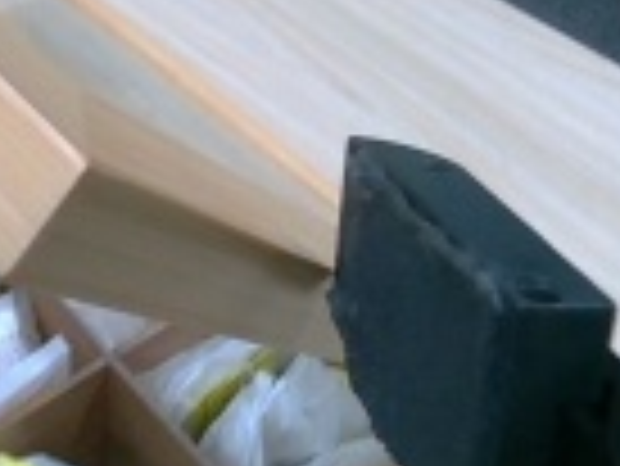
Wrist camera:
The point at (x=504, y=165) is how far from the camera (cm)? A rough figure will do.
approx. 45 centimeters

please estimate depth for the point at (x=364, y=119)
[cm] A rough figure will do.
approx. 46 centimeters

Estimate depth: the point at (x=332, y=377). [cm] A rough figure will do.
approx. 30 centimeters

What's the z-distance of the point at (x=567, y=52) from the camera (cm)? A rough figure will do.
approx. 51 centimeters

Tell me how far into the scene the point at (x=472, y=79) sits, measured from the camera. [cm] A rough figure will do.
approx. 49 centimeters

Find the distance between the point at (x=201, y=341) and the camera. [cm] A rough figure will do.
approx. 29 centimeters

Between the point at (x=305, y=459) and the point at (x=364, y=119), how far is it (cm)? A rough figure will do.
approx. 22 centimeters

